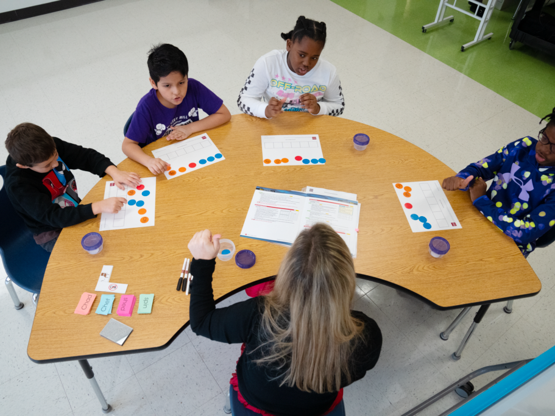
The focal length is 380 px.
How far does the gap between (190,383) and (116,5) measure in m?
4.42

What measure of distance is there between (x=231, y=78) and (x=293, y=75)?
1.66m

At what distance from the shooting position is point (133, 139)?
180 centimetres

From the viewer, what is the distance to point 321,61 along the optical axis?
2009 millimetres

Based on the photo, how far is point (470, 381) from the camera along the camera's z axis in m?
1.87

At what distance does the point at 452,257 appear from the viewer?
1.46m

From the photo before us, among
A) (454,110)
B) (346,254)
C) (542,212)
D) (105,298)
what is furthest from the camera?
(454,110)

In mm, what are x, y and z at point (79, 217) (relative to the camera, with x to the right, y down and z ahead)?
(-752, 35, 1465)

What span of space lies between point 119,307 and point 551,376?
1.31 m

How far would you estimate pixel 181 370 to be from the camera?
1.83 metres

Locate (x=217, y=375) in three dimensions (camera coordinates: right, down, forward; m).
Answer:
(-0.28, 0.79, 1.82)

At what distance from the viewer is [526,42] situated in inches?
153

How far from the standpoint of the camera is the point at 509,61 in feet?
12.8

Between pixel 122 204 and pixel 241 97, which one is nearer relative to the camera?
pixel 122 204

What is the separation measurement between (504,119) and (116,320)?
3321mm

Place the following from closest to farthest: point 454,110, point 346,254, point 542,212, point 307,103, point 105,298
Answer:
point 346,254 → point 105,298 → point 542,212 → point 307,103 → point 454,110

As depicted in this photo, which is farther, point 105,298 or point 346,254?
point 105,298

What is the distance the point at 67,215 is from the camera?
146cm

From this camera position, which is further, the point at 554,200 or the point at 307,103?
the point at 307,103

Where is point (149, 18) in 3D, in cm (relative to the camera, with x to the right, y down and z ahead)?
(-142, -210, 427)

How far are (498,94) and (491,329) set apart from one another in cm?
239

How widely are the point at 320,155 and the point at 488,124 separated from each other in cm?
210

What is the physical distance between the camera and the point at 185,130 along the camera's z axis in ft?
6.02
